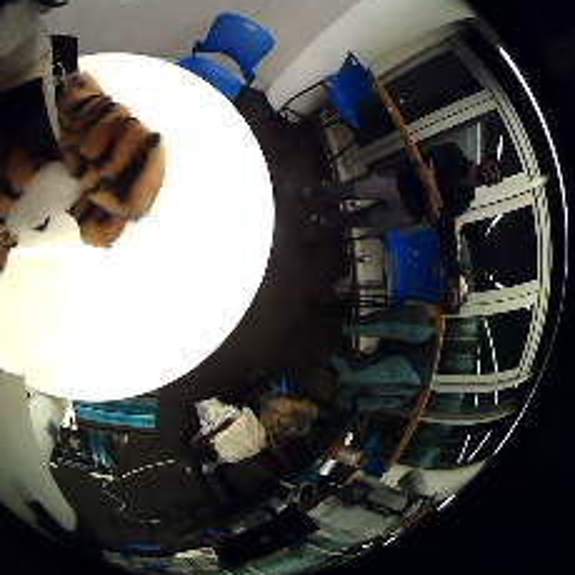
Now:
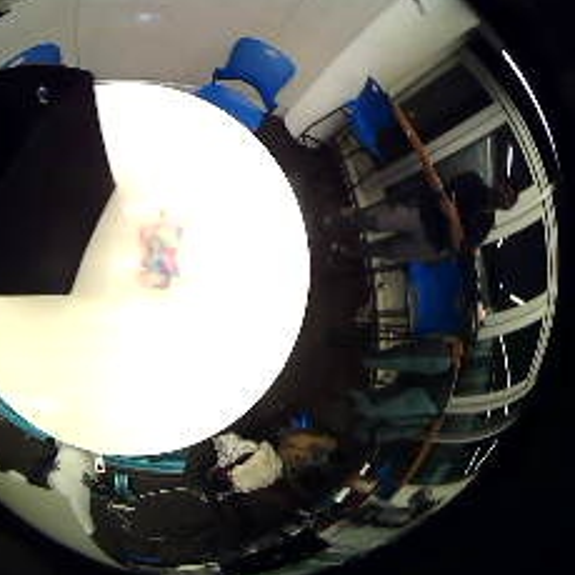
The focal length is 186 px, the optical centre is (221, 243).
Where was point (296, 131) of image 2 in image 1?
[277, 104]
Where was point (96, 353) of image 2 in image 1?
[65, 284]
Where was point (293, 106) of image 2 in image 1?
[274, 79]
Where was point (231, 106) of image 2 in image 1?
[211, 76]
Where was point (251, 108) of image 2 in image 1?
[230, 79]
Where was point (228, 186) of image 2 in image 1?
[194, 135]
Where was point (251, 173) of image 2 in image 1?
[216, 126]
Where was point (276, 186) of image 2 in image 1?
[241, 138]
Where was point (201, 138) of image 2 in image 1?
[170, 96]
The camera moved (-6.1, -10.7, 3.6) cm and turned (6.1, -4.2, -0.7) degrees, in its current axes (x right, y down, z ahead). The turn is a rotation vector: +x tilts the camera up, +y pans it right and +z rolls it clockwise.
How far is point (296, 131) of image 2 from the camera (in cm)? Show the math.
In image 1: (277, 104)
Lens distortion: too large to triangulate
Estimated depth: about 175.3 cm
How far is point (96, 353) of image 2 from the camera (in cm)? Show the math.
In image 1: (65, 284)
Lens distortion: too large to triangulate
Estimated depth: about 30.2 cm
